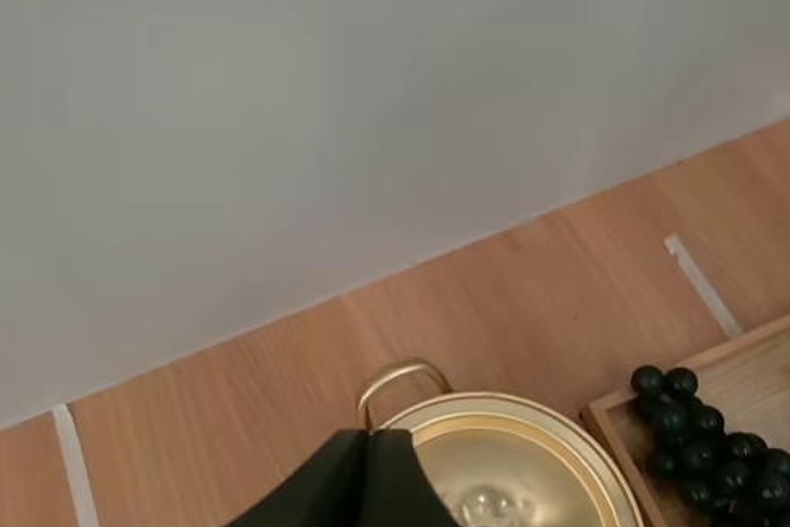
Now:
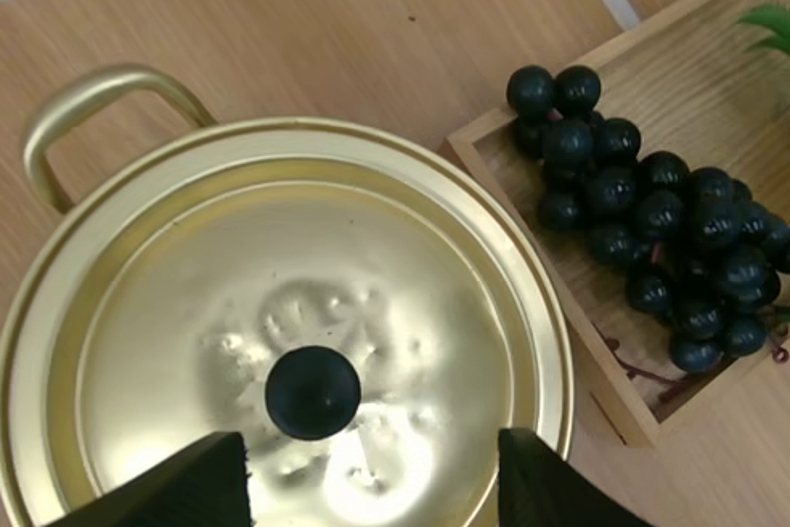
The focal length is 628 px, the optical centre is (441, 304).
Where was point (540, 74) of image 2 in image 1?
[654, 371]
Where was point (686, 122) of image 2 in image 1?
[773, 409]
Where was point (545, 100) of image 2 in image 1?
[657, 388]
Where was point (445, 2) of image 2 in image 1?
[599, 311]
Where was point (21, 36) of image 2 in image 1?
[345, 315]
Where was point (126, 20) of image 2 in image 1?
[402, 309]
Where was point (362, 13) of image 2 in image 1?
[542, 315]
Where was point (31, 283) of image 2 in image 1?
hidden
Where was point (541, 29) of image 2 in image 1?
[665, 333]
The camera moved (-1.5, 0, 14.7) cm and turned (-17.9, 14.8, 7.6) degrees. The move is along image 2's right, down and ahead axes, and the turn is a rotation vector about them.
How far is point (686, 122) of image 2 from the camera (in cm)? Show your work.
Match in image 1: (773, 409)
Lens distortion: small
With the camera's turn undone = (773, 409) rotated by (17.9, -14.8, -7.6) degrees = (585, 179)
Disparity in x = 585 - 686 = -101 px
Pixels from centre = 585 - 441 = 144 px
Depth = (focal length * move right - pixels from centre * move ahead) / disparity = (628 * (-1.5) - 144 * 14.7) / (-101) = (-942 - 2116.8) / (-101) = -3058.8 / (-101) = 30.3 cm
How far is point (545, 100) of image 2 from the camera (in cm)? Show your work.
Match in image 1: (657, 388)
Lens distortion: small
With the camera's turn undone = (657, 388) rotated by (17.9, -14.8, -7.6) degrees = (484, 173)
Disparity in y = 173 - 100 = 73 px
Pixels from centre = 173 - 304 = -131 px
Depth = (focal length * move down - pixels from centre * move ahead) / disparity = (628 * 0 - (-131) * 14.7) / 73 = (0 - (-1925.7)) / 73 = 1925.7 / 73 = 26.4 cm
